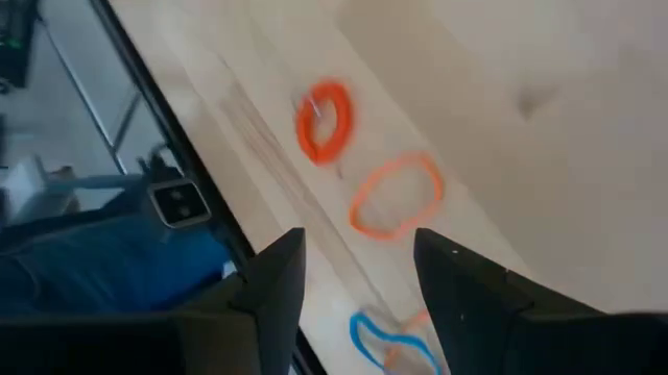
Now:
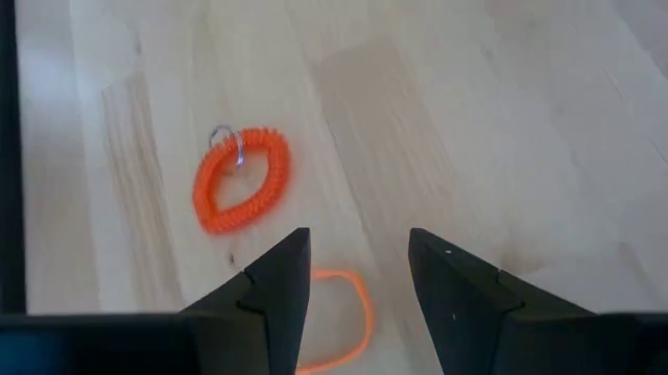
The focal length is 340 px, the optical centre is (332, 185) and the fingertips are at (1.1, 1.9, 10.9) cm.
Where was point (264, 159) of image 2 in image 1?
[332, 104]
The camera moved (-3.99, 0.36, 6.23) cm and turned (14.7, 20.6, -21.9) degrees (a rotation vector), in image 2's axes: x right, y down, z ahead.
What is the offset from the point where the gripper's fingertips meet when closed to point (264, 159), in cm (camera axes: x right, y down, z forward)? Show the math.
Match in image 1: (332, 104)
Lens distortion: small
With the camera's turn undone = (332, 104) rotated by (-14.7, -20.6, 21.9) degrees = (224, 172)
Parallax in x = 224 − 264 = -40 px
Pixels from centre = 224 − 332 = -108 px
Depth = (focal length × move right − pixels from centre × move ahead) ÷ parallax = (340 × (-3.99) − (-108) × 6.23) ÷ (-40) = (-1356.6 − (-672.84)) ÷ (-40) = -683.76 ÷ (-40) = 17.1 cm
Right of the camera = (x − centre x) × depth ÷ focal length = (264 − 332) × 17.1 ÷ 340 = -3.4 cm
Down from the camera = (y − centre y) × depth ÷ focal length = (159 − 185) × 17.1 ÷ 340 = -1.3 cm
Offset = (right, down, depth) − fingertips = (-3.4, -1.3, 17.1) − (1.1, 1.9, 10.9) = (-4.5, -3.2, 6.2) cm
Would closing now pinch that exact spot? no
